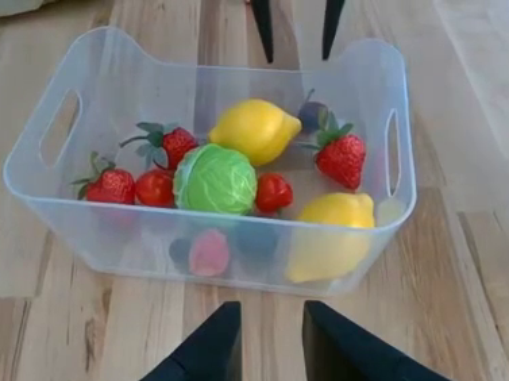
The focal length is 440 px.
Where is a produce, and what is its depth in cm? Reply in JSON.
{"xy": [257, 129], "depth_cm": 28.0}
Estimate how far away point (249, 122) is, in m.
0.282
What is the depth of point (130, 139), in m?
0.334
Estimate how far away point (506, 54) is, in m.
0.373
